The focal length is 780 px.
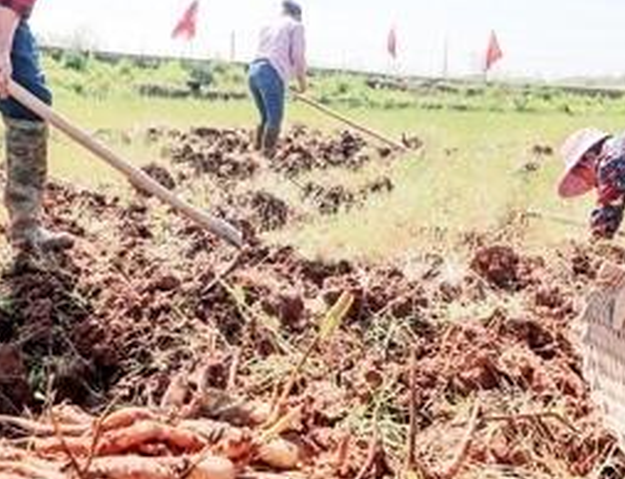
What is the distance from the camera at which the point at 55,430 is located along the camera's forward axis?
4.57ft

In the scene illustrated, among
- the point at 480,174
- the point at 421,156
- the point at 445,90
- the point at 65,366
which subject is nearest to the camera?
the point at 65,366

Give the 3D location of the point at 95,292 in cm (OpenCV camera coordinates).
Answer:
(-70, 17, 250)

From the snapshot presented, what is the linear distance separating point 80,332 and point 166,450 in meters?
0.89

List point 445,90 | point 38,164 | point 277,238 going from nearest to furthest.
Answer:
point 38,164 < point 277,238 < point 445,90

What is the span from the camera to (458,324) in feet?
8.34

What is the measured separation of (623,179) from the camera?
12.1ft

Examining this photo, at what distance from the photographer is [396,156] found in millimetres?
8018

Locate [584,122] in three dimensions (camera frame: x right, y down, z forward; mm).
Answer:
(6093, -2678, 17647)

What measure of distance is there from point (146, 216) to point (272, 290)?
52.9 inches

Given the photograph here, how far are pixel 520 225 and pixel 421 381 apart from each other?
2.32m

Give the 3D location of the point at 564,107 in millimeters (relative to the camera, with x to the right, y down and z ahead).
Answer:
(7247, -3861, 22580)

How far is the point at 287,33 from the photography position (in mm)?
7116

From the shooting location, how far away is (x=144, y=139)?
26.2 ft

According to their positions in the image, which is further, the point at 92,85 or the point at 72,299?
the point at 92,85

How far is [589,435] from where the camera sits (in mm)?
2049

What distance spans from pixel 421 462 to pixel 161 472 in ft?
1.92

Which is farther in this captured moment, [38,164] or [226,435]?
[38,164]

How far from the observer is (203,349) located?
2.24 m

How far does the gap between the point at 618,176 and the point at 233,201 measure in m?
2.16

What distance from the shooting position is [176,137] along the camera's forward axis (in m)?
8.23

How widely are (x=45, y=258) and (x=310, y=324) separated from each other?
973mm

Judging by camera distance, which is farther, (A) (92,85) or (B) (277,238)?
(A) (92,85)
